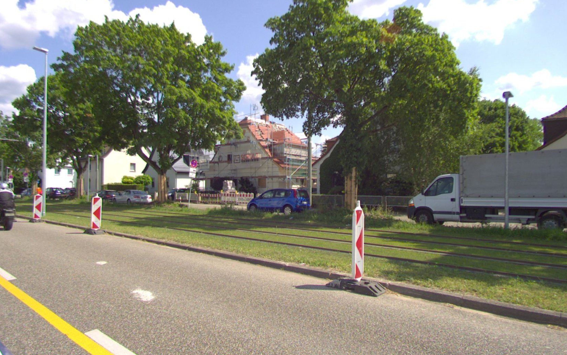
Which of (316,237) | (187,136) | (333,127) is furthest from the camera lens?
(187,136)

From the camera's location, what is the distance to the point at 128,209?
85.9ft

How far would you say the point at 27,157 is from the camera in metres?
49.3

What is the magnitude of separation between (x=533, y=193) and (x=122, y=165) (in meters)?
62.4

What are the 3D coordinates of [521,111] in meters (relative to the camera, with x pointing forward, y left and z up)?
(40.58, -27.14, 7.33)

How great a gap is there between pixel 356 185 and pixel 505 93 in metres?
6.89

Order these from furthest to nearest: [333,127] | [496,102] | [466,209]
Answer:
[496,102] > [333,127] > [466,209]

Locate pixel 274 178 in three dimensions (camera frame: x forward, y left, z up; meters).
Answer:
(36.28, 0.95, -0.09)

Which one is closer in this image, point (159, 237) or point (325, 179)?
point (159, 237)

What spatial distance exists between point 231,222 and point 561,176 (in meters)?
12.4

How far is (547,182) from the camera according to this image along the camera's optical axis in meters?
11.9

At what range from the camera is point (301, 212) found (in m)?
17.4

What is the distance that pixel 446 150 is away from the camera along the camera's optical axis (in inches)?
838

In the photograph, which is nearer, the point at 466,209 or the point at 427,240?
the point at 427,240

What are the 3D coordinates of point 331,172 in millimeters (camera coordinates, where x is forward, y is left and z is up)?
(32990, -4517, 465)

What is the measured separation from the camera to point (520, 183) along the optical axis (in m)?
12.4

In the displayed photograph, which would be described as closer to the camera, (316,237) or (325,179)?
(316,237)

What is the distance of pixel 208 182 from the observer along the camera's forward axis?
4466 cm

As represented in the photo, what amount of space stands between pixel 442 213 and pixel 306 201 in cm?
730

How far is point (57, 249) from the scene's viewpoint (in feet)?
26.2

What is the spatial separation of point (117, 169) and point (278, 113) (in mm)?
51873

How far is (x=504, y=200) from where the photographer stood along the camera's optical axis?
12620 mm

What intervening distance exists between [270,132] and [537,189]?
91.2 ft
